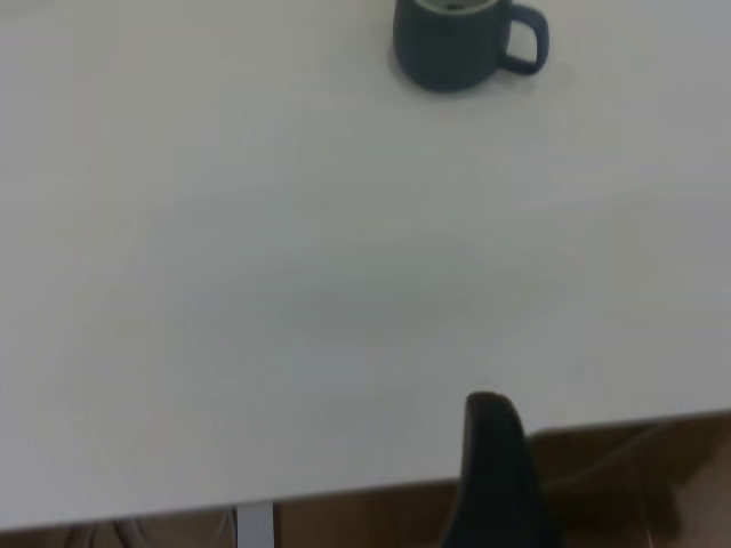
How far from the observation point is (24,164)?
564mm

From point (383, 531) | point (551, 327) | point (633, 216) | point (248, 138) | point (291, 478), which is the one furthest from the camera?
point (383, 531)

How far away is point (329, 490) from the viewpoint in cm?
45.4

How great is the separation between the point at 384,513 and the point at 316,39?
2.686ft

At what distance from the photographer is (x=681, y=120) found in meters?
0.56

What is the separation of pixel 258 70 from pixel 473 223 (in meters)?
0.23

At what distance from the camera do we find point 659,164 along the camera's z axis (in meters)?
0.54

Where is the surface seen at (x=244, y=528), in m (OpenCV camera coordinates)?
(-0.199, 0.383, 1.094)

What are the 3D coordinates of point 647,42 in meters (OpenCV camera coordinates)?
(0.228, -0.200, 0.588)

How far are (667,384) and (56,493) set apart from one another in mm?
409

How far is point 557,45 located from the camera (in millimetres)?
591

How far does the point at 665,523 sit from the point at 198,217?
3.405 feet

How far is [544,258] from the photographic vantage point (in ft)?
1.68

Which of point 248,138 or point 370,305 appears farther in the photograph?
point 248,138

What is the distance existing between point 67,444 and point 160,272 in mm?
134

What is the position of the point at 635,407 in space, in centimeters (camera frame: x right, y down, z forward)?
(17.3, 8.3, 46.6)

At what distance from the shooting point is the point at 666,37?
0.59 metres

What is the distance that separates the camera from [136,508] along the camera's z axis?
45.4 centimetres

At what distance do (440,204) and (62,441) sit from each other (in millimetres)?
314

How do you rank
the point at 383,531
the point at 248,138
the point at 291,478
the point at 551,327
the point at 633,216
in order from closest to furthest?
1. the point at 291,478
2. the point at 551,327
3. the point at 633,216
4. the point at 248,138
5. the point at 383,531

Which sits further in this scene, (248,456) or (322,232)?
(322,232)

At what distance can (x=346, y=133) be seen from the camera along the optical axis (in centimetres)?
56.4

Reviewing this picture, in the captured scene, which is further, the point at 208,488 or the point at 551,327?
the point at 551,327
